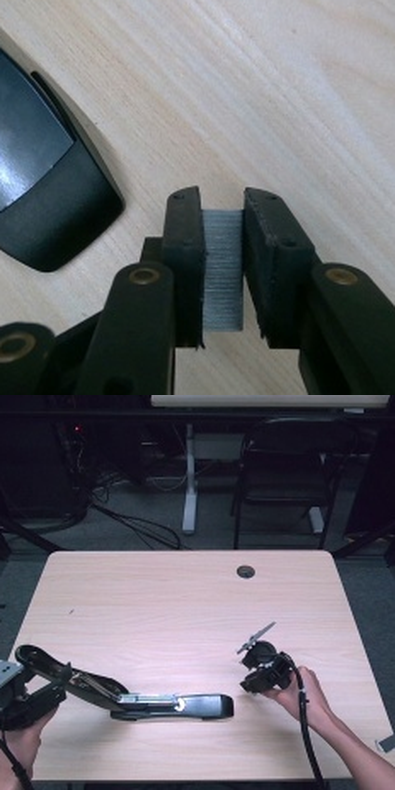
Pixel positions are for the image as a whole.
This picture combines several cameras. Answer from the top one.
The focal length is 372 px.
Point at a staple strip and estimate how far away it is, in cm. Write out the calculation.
Pixel: (222, 273)
Edges: (223, 210), (223, 331)
Apparent size = 331 − 210 = 121 px
Physical size ≈ 3.1 cm
Distance = focal length × physical size ÷ apparent size = 372 × 3.1 ÷ 121 = 9.5 cm
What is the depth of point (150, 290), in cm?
6.5
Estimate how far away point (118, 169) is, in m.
0.138
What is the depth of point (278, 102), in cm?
13.6
